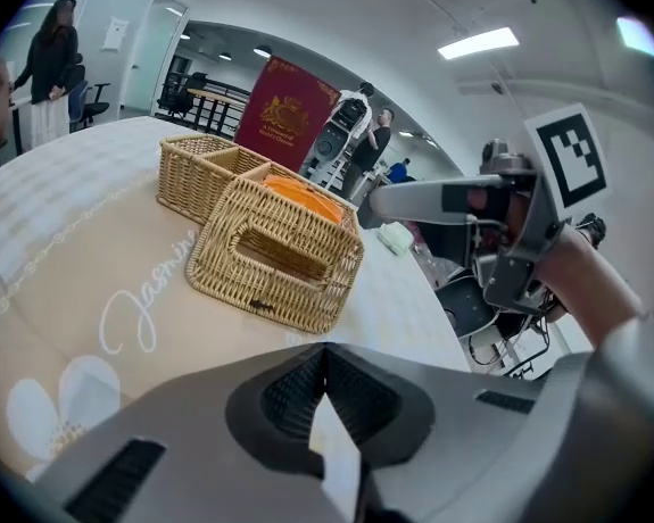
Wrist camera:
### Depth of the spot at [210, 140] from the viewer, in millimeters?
It's roughly 234 millimeters from the lens.

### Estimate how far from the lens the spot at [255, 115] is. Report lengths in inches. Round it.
Looks like 11 inches.

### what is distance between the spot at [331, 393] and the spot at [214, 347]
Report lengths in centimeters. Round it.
I get 11 centimeters.

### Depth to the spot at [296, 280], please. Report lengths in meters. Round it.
Approximately 0.19 meters.

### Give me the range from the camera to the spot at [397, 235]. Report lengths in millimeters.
Maybe 544 millimeters.

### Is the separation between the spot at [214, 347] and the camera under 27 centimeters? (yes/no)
Yes.

